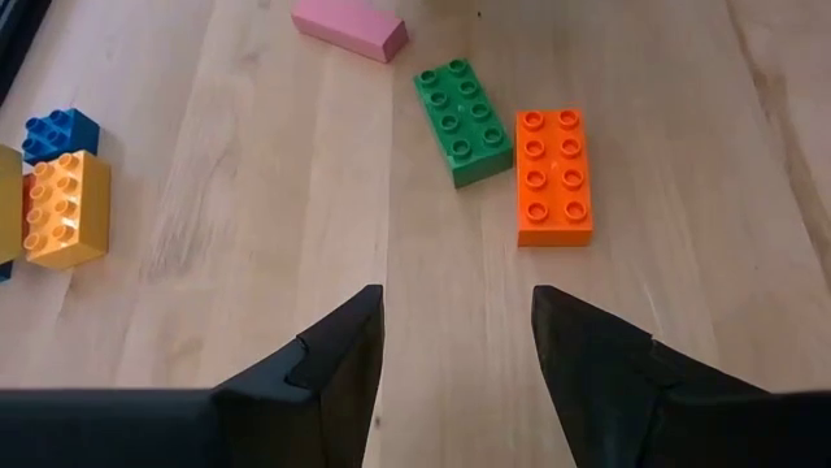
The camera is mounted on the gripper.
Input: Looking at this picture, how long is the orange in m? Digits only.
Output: 0.066
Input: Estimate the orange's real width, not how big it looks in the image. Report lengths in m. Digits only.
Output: 0.031
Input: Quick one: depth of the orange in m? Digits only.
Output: 0.190
